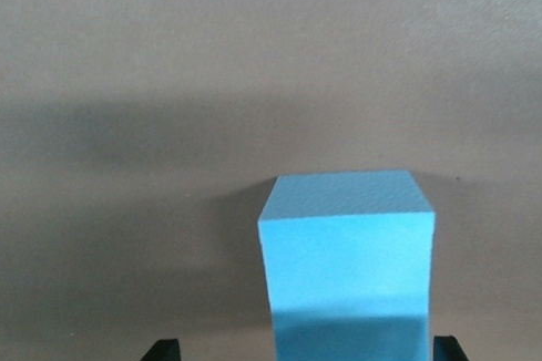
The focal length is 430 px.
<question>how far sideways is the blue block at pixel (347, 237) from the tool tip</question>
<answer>0.014 m to the right</answer>
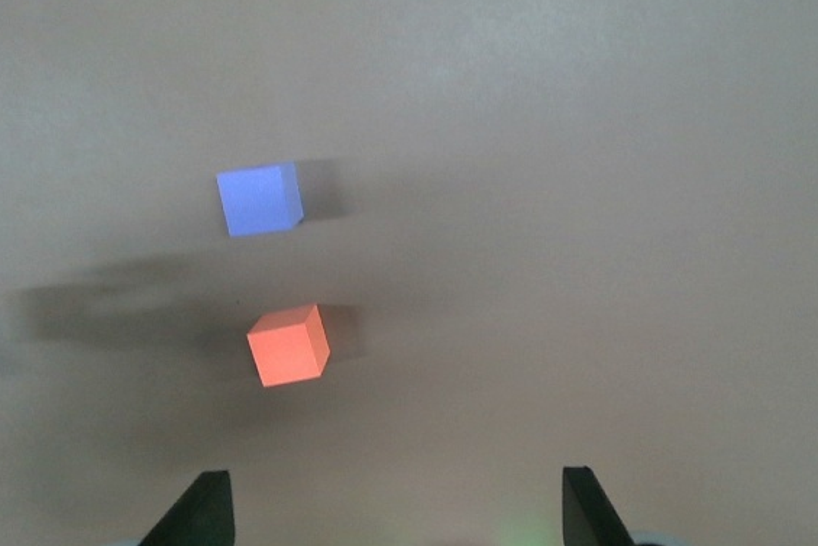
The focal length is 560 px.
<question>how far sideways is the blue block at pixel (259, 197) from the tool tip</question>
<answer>0.149 m to the left</answer>
